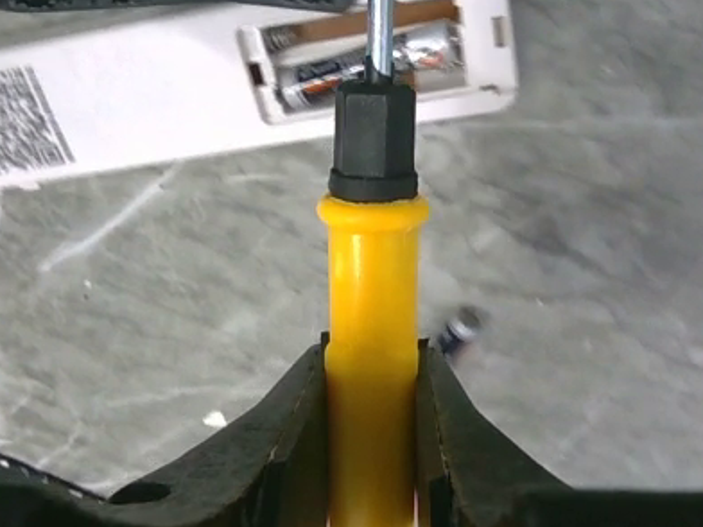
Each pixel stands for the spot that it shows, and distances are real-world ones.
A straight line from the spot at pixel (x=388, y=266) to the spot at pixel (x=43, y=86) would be 4 in long.
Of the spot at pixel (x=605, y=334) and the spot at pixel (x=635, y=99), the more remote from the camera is the spot at pixel (x=605, y=334).
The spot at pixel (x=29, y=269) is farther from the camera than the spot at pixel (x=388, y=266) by 5 in.
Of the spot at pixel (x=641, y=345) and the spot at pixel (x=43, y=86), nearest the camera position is the spot at pixel (x=43, y=86).
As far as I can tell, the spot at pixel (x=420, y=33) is 7 in from the camera.
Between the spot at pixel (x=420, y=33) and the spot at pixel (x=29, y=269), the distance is 6 in.
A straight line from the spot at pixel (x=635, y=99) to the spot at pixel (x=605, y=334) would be 3 in long.
